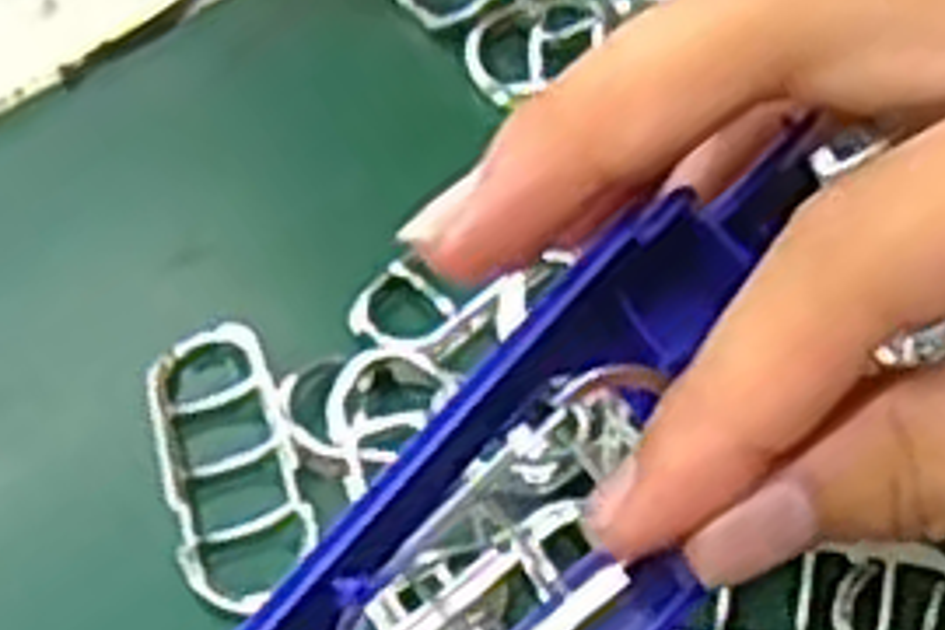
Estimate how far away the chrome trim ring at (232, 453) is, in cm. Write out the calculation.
Edges: (181, 339), (260, 605)
Real span ≈ 4.6 cm
Span in pixels = sqrt((260 - 181)^2 + (605 - 339)^2) = 277 px
Focal length ≈ 1980 px
Distance from the camera = focal length * real span / span in pixels = 1980 * 4.6 / 277 = 32.9 cm
